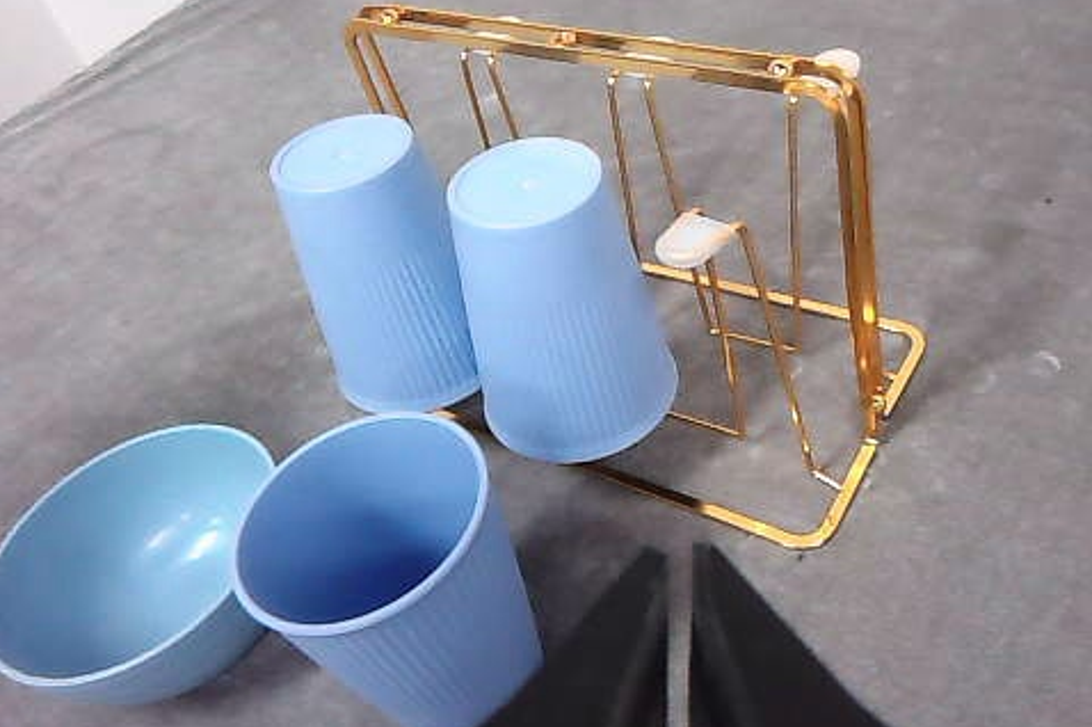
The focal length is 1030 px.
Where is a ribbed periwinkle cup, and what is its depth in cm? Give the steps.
Pixel: (576, 366)
Edges: (535, 139), (592, 458)
Size in the image = sqrt((592 - 535)**2 + (458 - 139)**2) = 324 px
Real size ~ 12.6 cm
Depth = focal length * real size / size in the image = 1030 * 12.6 / 324 = 40.1 cm
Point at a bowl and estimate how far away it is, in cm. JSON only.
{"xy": [103, 602], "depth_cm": 43.2}
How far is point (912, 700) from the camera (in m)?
0.35
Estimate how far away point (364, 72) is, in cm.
45.8
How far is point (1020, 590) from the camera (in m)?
0.37
